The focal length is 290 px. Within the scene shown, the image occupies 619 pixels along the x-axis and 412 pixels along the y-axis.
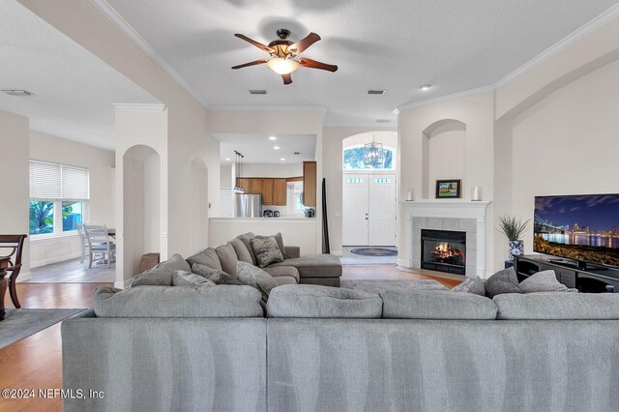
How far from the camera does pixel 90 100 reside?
13.5 feet

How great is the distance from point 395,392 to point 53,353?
2.96 m

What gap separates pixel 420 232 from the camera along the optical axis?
5.68 m

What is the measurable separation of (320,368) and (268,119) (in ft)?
16.7

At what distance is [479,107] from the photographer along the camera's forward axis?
498cm

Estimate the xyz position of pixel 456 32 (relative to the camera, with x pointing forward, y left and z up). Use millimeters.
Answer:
(3293, -1647, 1938)

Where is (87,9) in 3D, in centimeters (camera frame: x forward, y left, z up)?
(274, 206, 183)

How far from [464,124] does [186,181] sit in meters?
4.96

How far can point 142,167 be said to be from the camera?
486cm

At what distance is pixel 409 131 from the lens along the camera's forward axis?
18.8 ft

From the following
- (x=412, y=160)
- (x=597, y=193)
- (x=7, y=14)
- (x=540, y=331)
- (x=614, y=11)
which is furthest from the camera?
(x=412, y=160)

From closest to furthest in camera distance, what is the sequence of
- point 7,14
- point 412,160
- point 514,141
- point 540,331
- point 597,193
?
point 540,331 → point 7,14 → point 597,193 → point 514,141 → point 412,160

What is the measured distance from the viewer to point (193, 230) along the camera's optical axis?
5.67 meters

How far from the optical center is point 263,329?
150 cm

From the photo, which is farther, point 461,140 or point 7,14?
point 461,140

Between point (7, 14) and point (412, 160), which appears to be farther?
point (412, 160)

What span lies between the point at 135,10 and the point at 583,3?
14.3 feet

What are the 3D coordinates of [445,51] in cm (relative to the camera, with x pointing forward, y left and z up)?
(372, -171, 195)

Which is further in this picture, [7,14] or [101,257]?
[101,257]

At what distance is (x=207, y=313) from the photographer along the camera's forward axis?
5.12 ft

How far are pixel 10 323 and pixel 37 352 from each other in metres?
0.99

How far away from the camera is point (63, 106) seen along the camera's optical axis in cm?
443

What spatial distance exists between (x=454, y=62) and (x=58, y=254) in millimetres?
8438
